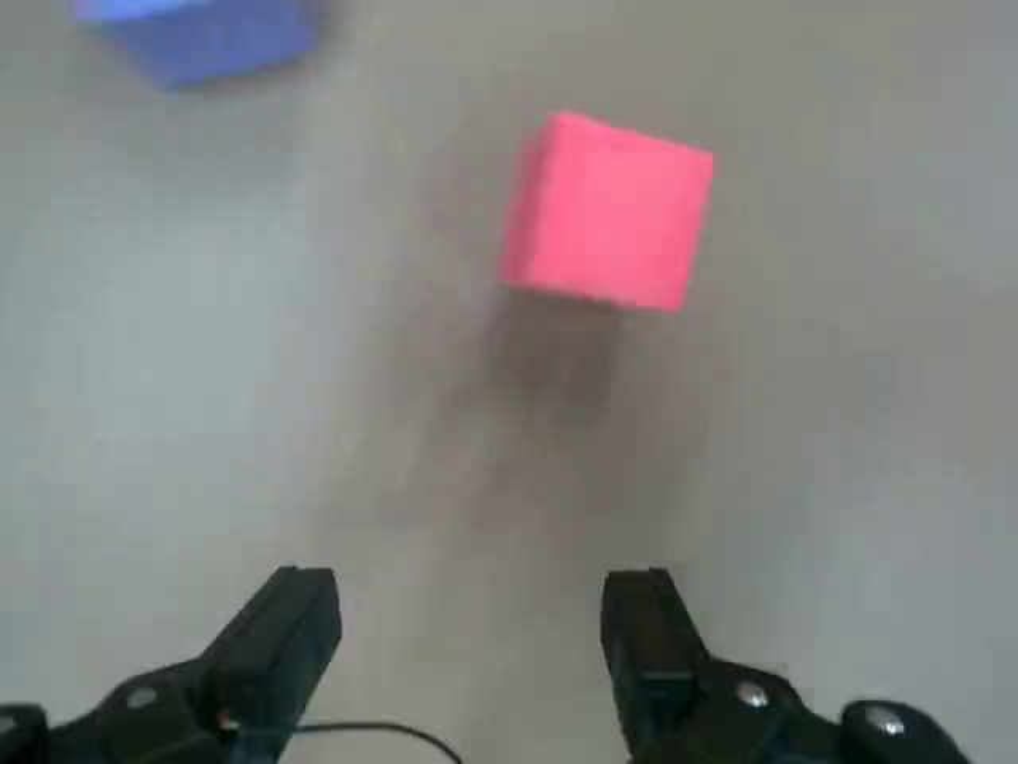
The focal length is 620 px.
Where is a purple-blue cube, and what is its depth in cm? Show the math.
Position in the image: (199, 35)
Opposite edges: (116, 43), (315, 43)
Span in the image = 315 − 116 = 199 px
Actual span ≈ 7.1 cm
Depth = focal length × actual span / span in the image = 620 × 7.1 / 199 = 22.1 cm
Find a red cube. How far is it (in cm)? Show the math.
Position in the image: (608, 209)
Opposite edges: (588, 298), (626, 130)
Span in the image = √((626 − 588)² + (298 − 130)²) = 172 px
Actual span ≈ 6.3 cm
Depth = focal length × actual span / span in the image = 620 × 6.3 / 172 = 22.7 cm
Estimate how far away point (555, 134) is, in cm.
22.1
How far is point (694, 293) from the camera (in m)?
0.303
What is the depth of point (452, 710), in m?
0.305
